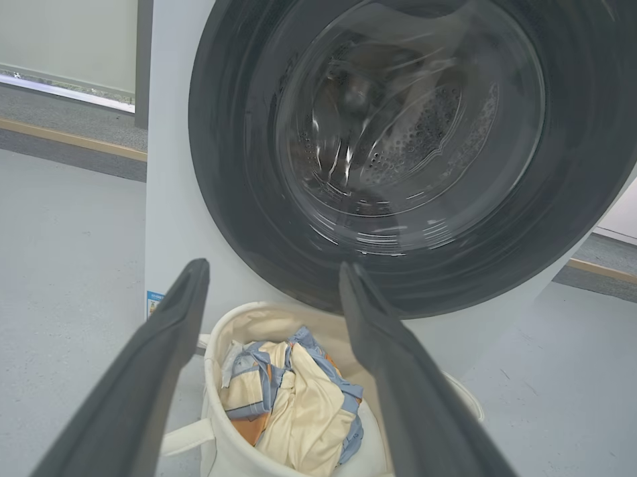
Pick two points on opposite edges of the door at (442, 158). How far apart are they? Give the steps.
Actual span ≈ 48.3 cm
Edge pixels: (192, 158), (636, 158)
Span in the image = 636 − 192 = 444 px
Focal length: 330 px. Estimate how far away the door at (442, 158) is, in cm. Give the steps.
Distance from the camera = focal length × actual span / span in the image = 330 × 48.3 / 444 = 35.9 cm
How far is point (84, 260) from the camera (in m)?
0.803
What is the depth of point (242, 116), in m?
0.374
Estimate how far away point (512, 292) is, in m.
0.503
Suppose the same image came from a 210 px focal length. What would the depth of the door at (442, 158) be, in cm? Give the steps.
Distance from the camera = focal length × actual span / span in the image = 210 × 48.3 / 444 = 22.8 cm
